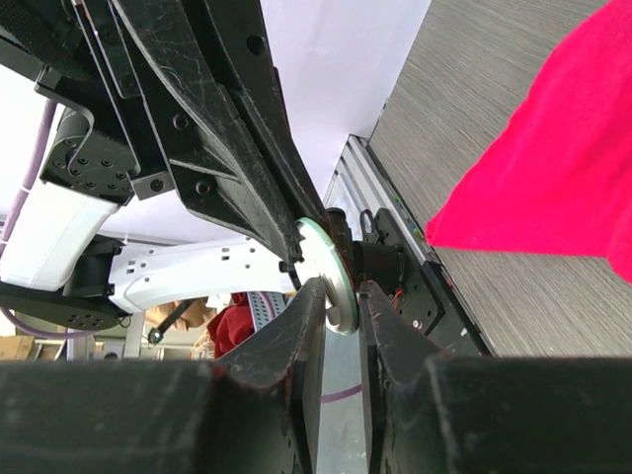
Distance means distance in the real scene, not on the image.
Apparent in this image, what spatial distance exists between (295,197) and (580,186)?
24.4 cm

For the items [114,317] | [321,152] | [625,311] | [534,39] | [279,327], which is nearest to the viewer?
[279,327]

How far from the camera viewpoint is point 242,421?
46 millimetres

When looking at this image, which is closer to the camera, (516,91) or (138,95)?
(138,95)

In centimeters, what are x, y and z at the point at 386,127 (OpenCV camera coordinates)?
(10.6, -16.2, 62.9)

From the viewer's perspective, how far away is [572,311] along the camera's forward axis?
0.300m

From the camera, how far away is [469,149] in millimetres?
439

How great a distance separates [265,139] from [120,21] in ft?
0.226

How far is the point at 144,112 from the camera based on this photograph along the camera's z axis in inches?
7.65

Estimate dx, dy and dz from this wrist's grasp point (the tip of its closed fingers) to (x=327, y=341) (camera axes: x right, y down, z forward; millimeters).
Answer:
(11, 155, 557)

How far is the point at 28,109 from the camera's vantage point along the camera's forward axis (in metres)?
0.603

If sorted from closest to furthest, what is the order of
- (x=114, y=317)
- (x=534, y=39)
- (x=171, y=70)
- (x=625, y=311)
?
(x=171, y=70) → (x=625, y=311) → (x=534, y=39) → (x=114, y=317)

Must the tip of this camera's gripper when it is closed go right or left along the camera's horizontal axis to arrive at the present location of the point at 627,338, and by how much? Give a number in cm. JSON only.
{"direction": "right", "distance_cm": 19.3}

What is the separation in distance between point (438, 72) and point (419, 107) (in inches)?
2.00

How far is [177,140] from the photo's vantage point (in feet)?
0.598

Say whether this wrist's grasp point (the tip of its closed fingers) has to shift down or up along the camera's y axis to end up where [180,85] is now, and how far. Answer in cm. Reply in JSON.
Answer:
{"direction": "up", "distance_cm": 7.1}

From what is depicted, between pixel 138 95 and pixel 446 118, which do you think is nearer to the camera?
pixel 138 95

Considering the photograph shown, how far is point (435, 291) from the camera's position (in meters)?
0.453

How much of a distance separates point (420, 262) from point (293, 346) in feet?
1.385

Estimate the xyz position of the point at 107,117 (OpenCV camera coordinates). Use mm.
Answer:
(-126, -73, 270)

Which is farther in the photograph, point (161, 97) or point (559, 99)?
point (559, 99)

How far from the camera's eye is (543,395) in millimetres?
31

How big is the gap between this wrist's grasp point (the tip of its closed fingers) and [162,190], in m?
0.105

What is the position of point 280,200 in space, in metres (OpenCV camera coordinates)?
(-0.012, -0.013, 0.152)

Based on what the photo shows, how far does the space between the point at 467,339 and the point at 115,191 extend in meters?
0.328

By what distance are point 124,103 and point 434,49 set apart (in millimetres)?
454

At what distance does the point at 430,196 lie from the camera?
0.498 metres
